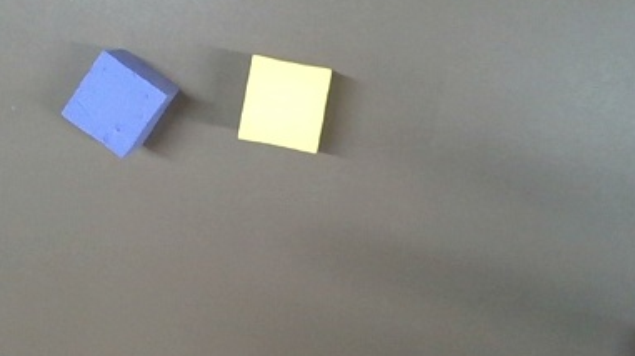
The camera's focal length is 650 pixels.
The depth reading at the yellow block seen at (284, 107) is 480 mm.
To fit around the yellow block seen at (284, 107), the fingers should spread 58 mm.
